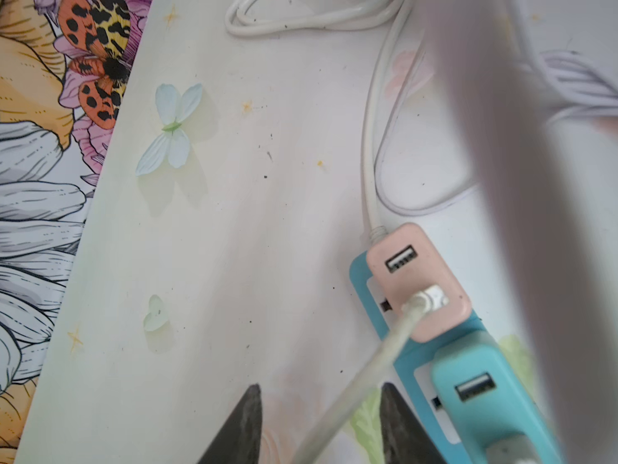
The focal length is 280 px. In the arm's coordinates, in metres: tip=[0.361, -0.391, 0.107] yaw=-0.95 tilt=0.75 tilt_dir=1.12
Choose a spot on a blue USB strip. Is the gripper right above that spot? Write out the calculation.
Blue USB strip: pixel (412, 370)
Going straight down, the gripper lands at: (386, 351)
Gap right in the picture ≈ 0.020 m
Gap up in the picture ≈ -0.003 m
Picture right, in the arm's axes = (cos(yaw), sin(yaw)) = (cos(-0.95), sin(-0.95)) = (0.582, -0.813)
Picture up, in the arm's axes = (-sin(yaw), cos(yaw)) = (0.813, 0.582)
Move = gap right × picture right + gap up × picture up = 0.020 × (0.582, -0.813) + (-0.003) × (0.813, 0.582) = (0.009, -0.018) m
Goal = tip + move = (0.361, -0.391) + (0.009, -0.018) = (0.370, -0.409) m
Distance to move = √(0.009² + (-0.018)²) = 0.02012 m
Lined up (within 0.02 m)? 0.02012 ≥ 0.02, so no
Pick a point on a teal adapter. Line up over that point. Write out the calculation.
Teal adapter: pixel (473, 400)
Going straight down, the gripper lands at: (386, 351)
Gap right in the picture ≈ 0.046 m
Gap up in the picture ≈ -0.001 m
Picture right, in the arm's axes = (cos(yaw), sin(yaw)) = (cos(-0.95), sin(-0.95)) = (0.582, -0.813)
Picture up, in the arm's axes = (-sin(yaw), cos(yaw)) = (0.813, 0.582)
Move = gap right × picture right + gap up × picture up = 0.046 × (0.582, -0.813) + (-0.001) × (0.813, 0.582) = (0.026, -0.038) m
Goal = tip + move = (0.361, -0.391) + (0.026, -0.038) = (0.387, -0.429) m
Distance to move = √(0.026² + (-0.038)²) = 0.046 m
Lined up to begin with (within 0.02 m)? 0.046 ≥ 0.02, so no
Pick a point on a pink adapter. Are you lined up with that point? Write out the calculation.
Pink adapter: pixel (418, 282)
Going straight down, the gripper lands at: (386, 351)
Gap right in the picture ≈ 0.030 m
Gap up in the picture ≈ 0.037 m
Picture right, in the arm's axes = (cos(yaw), sin(yaw)) = (cos(-0.95), sin(-0.95)) = (0.582, -0.813)
Picture up, in the arm's axes = (-sin(yaw), cos(yaw)) = (0.813, 0.582)
Move = gap right × picture right + gap up × picture up = 0.030 × (0.582, -0.813) + 0.037 × (0.813, 0.582) = (0.048, -0.003) m
Goal = tip + move = (0.361, -0.391) + (0.048, -0.003) = (0.409, -0.394) m
Distance to move = √(0.048² + (-0.003)²) = 0.048 m
Lined up (within 0.02 m)? 0.048 ≥ 0.02, so no
